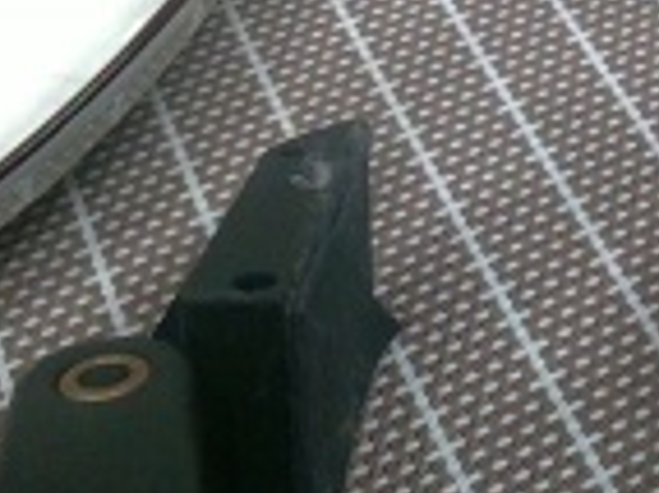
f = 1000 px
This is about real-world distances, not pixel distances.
- measured distance the point at (606,241) to the point at (500,426): 2.4cm
- farthest of the point at (652,407) and the point at (260,384): the point at (652,407)
- nearest to cam (the point at (606,416)|the point at (403,48)): the point at (606,416)
- 3D dist the point at (260,384) to the point at (606,416): 4.7cm
- the point at (500,426) distance from lens: 10.3cm
- real distance the point at (403,48) to the point at (652,407): 5.4cm
